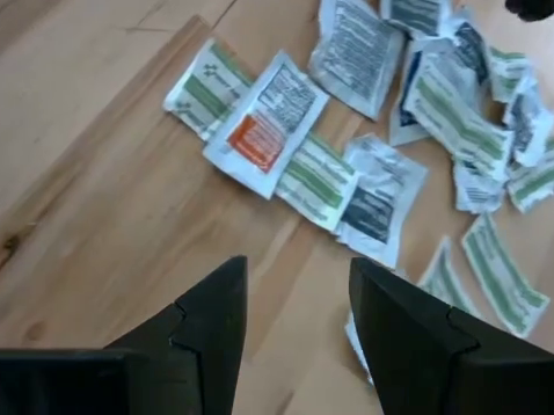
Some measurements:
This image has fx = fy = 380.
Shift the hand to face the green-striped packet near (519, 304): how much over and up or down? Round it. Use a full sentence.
The gripper is lined up with the green-striped packet near (519, 304) once it moves 6 in right and 3 in down.
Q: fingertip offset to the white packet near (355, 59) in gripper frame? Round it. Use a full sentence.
For the tool tip to get to the white packet near (355, 59), move it 1 in right, 2 in up and 4 in forward.
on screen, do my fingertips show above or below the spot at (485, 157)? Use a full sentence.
The fingertips appear below the spot at (485, 157) in the shot.
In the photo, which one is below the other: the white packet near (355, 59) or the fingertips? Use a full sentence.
In the photo, the fingertips are below the white packet near (355, 59).
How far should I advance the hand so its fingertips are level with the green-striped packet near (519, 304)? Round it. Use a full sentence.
To be level with the green-striped packet near (519, 304), the gripper must still advance 4 in.
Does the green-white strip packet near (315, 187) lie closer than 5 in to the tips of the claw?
Yes
